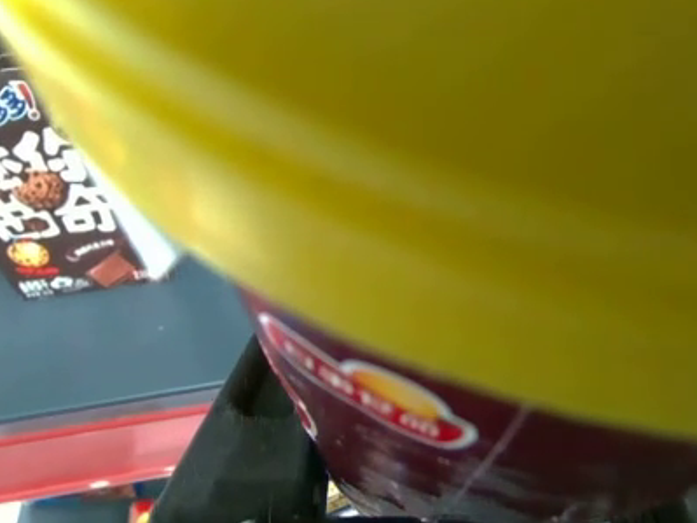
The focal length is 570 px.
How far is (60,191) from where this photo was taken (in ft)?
1.038

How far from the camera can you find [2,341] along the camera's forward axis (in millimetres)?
348

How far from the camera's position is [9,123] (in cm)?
28.7

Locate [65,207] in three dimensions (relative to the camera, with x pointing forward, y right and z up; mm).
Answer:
(324, -149, 29)

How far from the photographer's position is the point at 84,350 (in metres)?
0.341

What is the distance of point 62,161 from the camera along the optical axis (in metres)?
0.305

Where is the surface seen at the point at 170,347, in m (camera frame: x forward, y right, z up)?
(0.339, -0.100, -0.049)

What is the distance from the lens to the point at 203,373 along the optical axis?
1.068ft

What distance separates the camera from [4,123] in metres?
0.287

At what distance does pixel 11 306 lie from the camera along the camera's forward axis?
367mm
